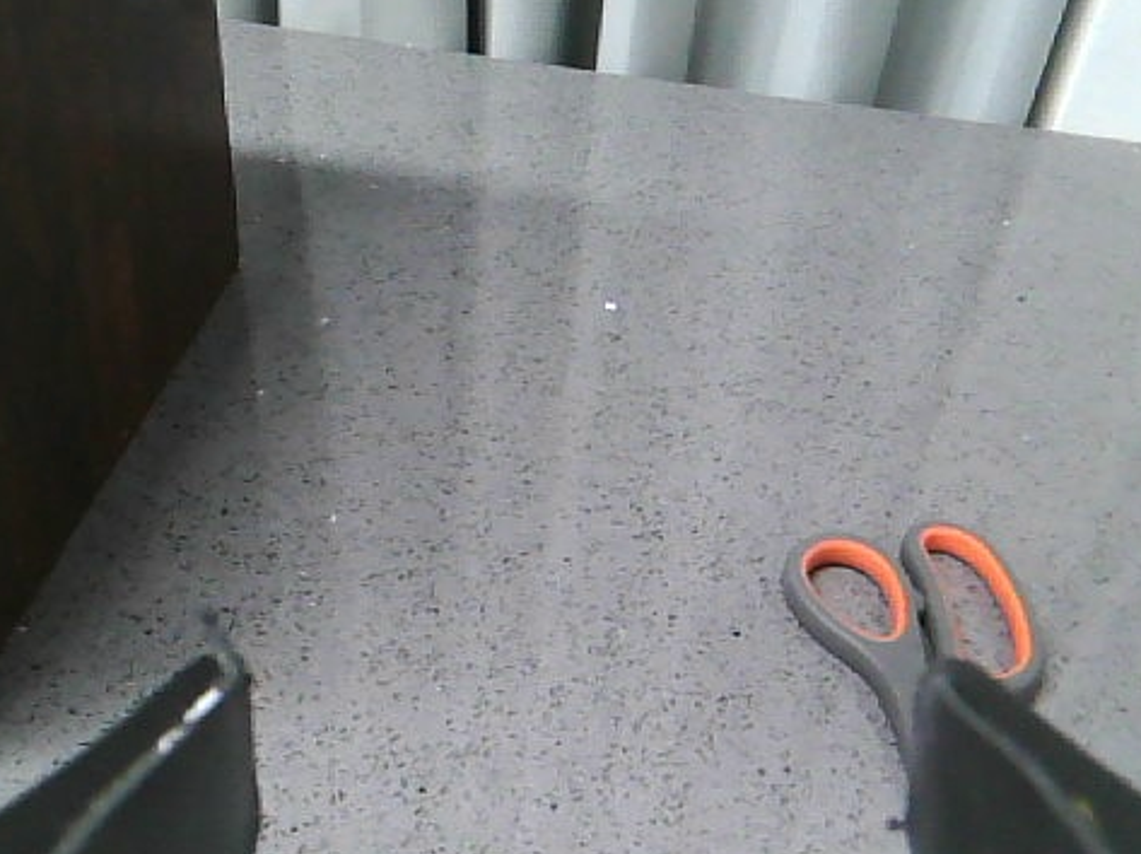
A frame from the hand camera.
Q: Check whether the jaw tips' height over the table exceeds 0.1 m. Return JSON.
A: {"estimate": true}
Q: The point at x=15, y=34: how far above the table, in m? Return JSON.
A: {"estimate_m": 0.153}
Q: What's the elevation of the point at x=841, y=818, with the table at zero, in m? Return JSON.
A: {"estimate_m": 0.000}
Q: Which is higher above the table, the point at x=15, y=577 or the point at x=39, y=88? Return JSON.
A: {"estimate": "point at x=39, y=88"}
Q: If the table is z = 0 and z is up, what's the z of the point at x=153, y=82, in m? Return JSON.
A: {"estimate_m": 0.108}
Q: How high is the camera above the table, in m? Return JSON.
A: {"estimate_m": 0.277}
